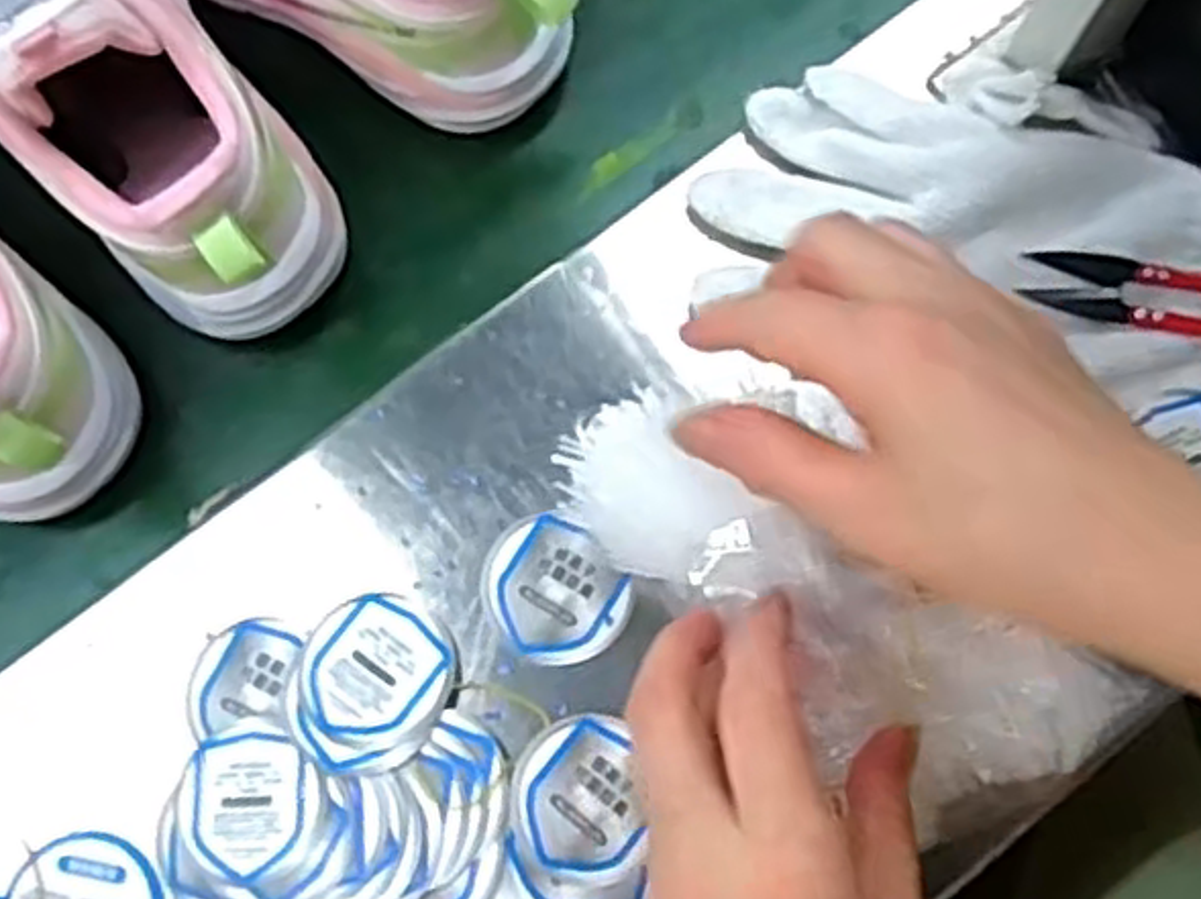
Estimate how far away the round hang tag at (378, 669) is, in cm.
40.1
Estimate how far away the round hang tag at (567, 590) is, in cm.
41.3
